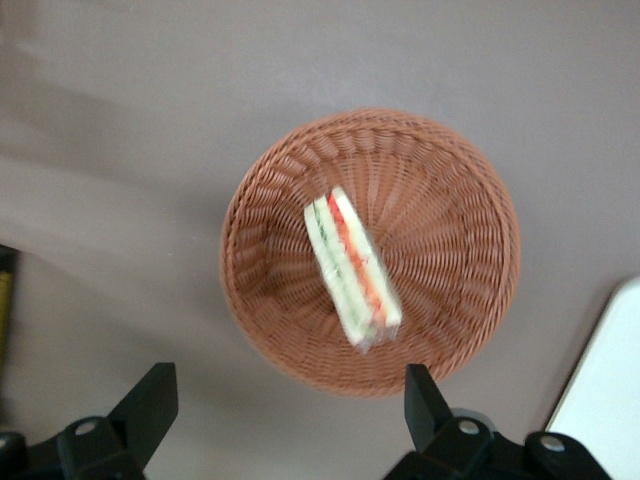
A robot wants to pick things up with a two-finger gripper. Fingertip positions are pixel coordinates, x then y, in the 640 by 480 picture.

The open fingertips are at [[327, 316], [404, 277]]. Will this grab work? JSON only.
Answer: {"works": true}

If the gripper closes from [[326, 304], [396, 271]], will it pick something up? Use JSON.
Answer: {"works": true}

